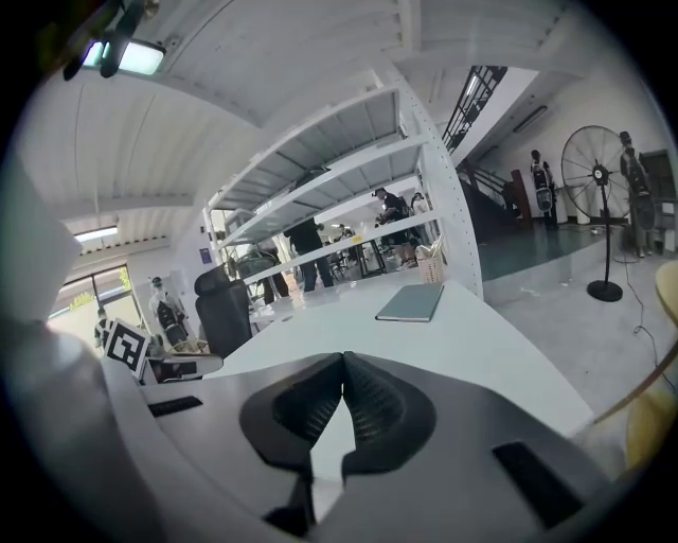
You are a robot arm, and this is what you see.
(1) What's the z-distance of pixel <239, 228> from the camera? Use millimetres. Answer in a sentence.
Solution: Pixel <239, 228> appears at a camera distance of 1247 millimetres.
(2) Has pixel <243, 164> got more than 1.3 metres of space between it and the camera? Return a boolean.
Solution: True
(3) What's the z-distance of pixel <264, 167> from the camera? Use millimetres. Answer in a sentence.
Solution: Pixel <264, 167> is at a depth of 1140 millimetres.
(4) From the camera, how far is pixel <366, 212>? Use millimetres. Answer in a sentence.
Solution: The camera is separated from pixel <366, 212> by 6318 millimetres.
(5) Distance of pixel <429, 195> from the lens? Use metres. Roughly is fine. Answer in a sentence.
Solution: Pixel <429, 195> has a depth from the camera of 1.19 metres.
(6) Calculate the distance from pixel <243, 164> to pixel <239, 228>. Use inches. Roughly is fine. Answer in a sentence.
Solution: Pixel <243, 164> and pixel <239, 228> are 58 inches apart.
